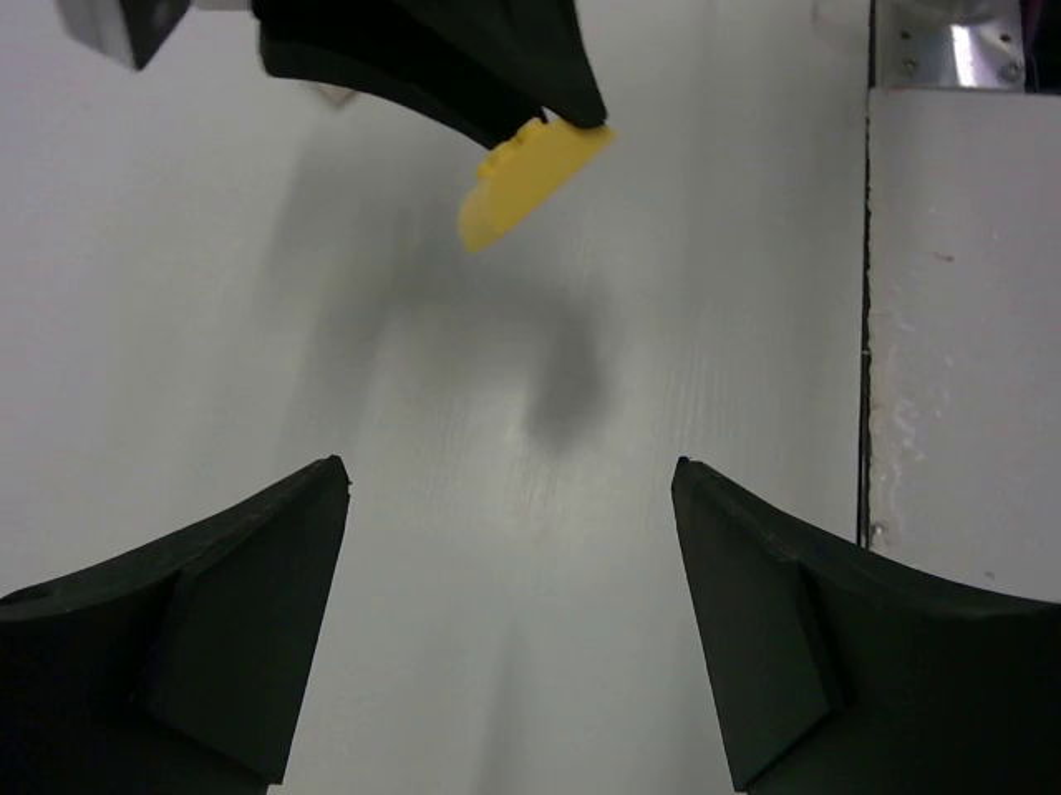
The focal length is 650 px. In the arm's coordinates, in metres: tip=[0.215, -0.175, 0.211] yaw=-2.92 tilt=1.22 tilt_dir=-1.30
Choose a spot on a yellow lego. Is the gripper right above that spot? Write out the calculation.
Yellow lego: pixel (532, 164)
Spot straight below the gripper: (578, 564)
Error right in the image ≈ 0.001 m
Error up in the image ≈ 0.120 m
Image right, in the arm's axes = (cos(yaw), sin(yaw)) = (cos(-2.92), sin(-2.92)) = (-0.976, -0.220)
Image up, in the arm's axes = (-sin(yaw), cos(yaw)) = (0.220, -0.976)
Move = error right · image right + error up · image up = 0.001 · (-0.976, -0.220) + 0.120 · (0.220, -0.976) = (0.025, -0.117) m
Goal = tip + move = (0.215, -0.175) + (0.025, -0.117) = (0.240, -0.292) m
Distance to move = √(0.025² + (-0.117)²) = 0.120 m
Lined up (within 0.02 m)? 0.120 ≥ 0.02, so no
